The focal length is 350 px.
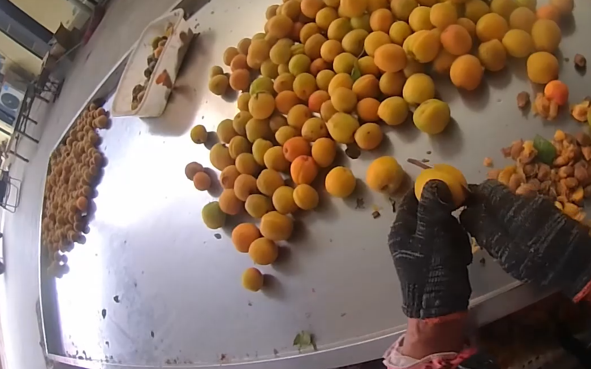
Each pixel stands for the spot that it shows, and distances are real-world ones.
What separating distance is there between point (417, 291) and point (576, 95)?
1.096 feet

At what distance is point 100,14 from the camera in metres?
3.200

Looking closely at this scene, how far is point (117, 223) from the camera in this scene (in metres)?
0.913

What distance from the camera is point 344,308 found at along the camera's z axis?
0.458m

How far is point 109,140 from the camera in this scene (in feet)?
3.517

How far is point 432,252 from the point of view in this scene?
0.854ft

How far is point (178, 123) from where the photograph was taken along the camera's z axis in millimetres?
840

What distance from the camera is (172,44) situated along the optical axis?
82.1 cm

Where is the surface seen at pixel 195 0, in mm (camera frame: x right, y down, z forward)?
(-339, -533, 935)

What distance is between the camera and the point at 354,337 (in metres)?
0.441

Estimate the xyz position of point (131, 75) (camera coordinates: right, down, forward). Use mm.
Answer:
(-520, -296, 944)

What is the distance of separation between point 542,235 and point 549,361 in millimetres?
399

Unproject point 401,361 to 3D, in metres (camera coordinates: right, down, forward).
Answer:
(0.084, 0.168, 0.283)

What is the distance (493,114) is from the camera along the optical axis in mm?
411
